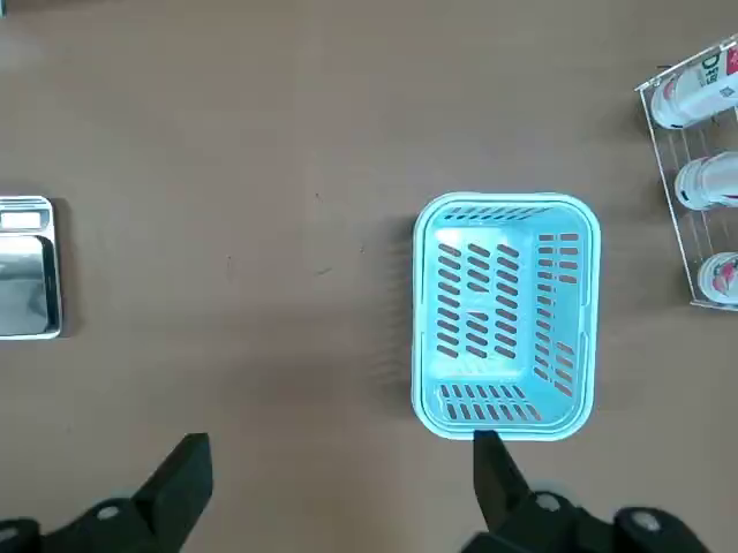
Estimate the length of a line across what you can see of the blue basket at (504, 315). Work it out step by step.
Real size ≈ 20.1 cm
Opposite edges: (413, 315), (597, 318)
Apparent size = √((597 − 413)² + (318 − 315)²) = 184 px
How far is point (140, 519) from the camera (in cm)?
9.5
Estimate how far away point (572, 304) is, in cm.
51.9
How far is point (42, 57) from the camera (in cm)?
62.8
